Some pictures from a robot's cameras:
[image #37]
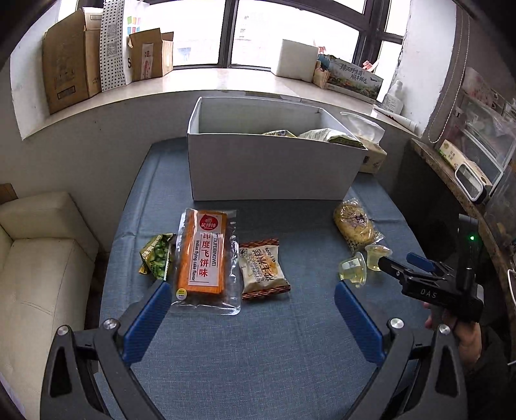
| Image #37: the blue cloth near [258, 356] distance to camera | 18cm |
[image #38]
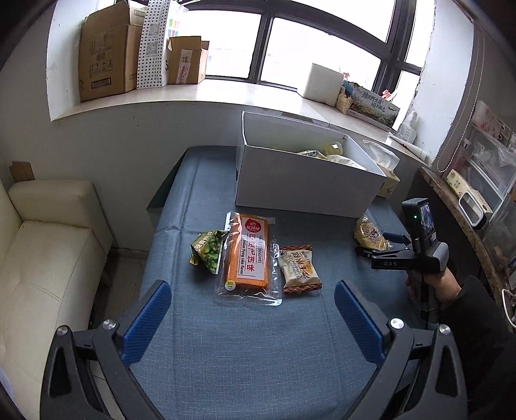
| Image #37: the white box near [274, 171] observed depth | 30cm |
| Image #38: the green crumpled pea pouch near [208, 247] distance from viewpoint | 25cm |
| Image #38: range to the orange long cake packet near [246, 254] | 28cm |
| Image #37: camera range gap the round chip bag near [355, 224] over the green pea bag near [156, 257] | 9cm |
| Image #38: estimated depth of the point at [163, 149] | 50cm |
